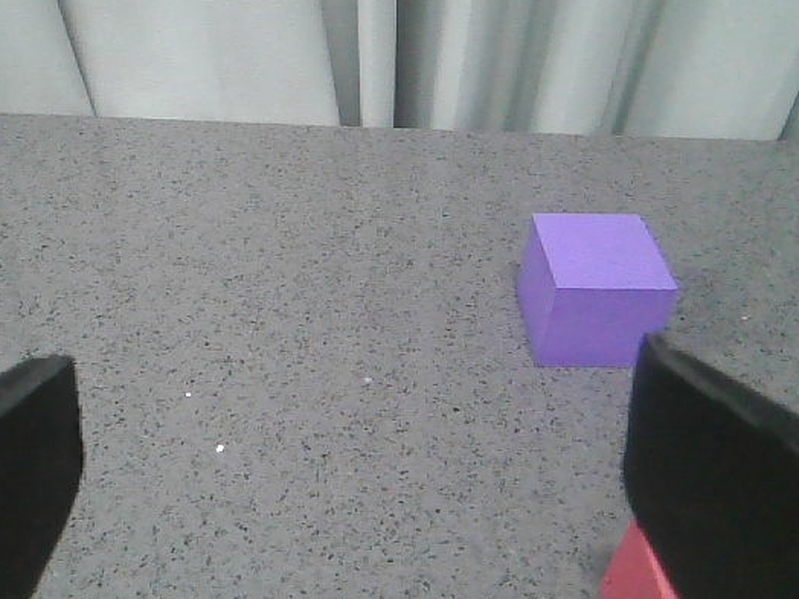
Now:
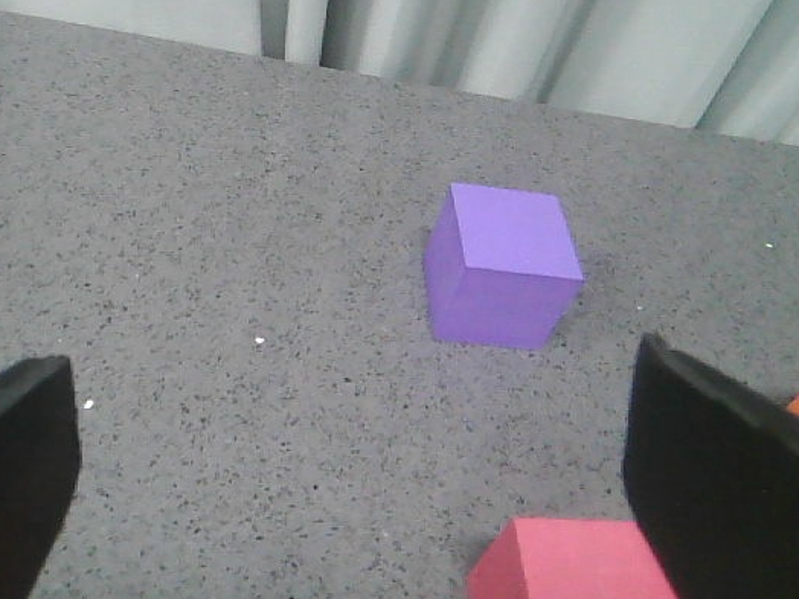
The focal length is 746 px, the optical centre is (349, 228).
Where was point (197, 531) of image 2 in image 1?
[331, 557]
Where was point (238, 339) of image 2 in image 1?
[348, 380]
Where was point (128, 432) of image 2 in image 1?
[258, 470]
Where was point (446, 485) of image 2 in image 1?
[566, 502]
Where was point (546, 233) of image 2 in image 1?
[633, 249]
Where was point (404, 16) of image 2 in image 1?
[469, 71]
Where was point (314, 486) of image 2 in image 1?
[437, 510]
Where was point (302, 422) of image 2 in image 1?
[417, 452]
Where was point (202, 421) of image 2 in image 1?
[323, 456]
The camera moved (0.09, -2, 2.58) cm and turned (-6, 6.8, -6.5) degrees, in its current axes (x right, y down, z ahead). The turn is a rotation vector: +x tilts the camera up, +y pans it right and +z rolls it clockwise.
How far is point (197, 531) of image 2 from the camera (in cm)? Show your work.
In image 1: (331, 557)
Lens distortion: small
Without the rotation = (331, 557) rotated by (6, -6.8, 6.5) degrees = (212, 462)
Shift in y = 462 − 531 = -69 px
Pixels from centre = 462 − 228 = 234 px
Depth = (focal length × move down − pixels from centre × move ahead) ÷ shift = (746 × (-2) − 234 × 2.58) ÷ (-69) = (-1492 − 603.72) ÷ (-69) = -2095.72 ÷ (-69) = 30.4 cm
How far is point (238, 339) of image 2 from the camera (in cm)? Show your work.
In image 1: (348, 380)
Lens distortion: small
Without the rotation = (348, 380) rotated by (6, -6.8, 6.5) degrees = (247, 295)
Shift in y = 295 − 339 = -44 px
Pixels from centre = 295 − 228 = 67 px
Depth = (focal length × move down − pixels from centre × move ahead) ÷ shift = (746 × (-2) − 67 × 2.58) ÷ (-44) = (-1492 − 172.86) ÷ (-44) = -1664.86 ÷ (-44) = 37.8 cm
